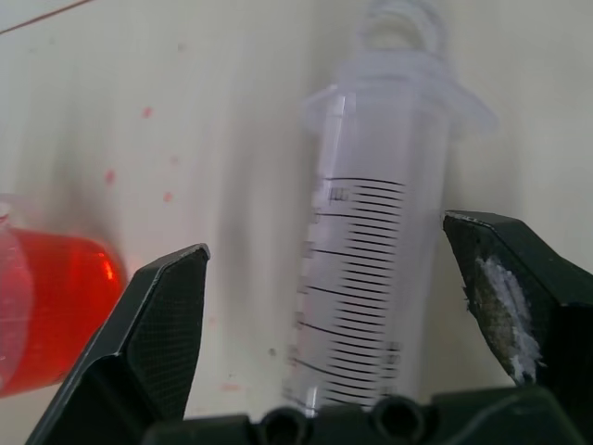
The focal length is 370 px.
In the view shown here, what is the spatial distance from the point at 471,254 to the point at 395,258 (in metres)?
0.019

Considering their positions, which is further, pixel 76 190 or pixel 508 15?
pixel 76 190

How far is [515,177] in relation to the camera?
101mm

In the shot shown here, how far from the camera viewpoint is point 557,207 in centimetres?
9.7

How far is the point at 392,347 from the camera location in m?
0.085

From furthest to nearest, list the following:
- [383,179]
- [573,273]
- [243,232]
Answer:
[243,232], [383,179], [573,273]

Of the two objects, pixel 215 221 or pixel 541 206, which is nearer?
pixel 541 206

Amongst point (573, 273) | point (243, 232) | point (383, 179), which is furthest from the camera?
point (243, 232)

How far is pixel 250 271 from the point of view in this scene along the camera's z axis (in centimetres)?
12.9

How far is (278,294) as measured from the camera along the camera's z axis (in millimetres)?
124

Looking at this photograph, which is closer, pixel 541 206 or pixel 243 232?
pixel 541 206

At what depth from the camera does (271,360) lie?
12.1cm

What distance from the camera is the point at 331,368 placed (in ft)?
0.292

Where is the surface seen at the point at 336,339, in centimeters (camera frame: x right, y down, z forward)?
(1.1, 2.8, 8.8)

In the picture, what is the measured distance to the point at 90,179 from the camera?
17.1 cm

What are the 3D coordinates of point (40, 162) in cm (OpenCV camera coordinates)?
(-13.0, -3.1, 18.8)

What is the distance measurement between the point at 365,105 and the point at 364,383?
68 millimetres

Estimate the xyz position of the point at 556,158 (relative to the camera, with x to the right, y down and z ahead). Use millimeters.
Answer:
(72, -17, 99)

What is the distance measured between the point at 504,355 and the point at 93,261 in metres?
0.143

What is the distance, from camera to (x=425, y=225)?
85mm

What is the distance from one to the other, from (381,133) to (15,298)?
126 millimetres

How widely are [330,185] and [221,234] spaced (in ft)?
0.195
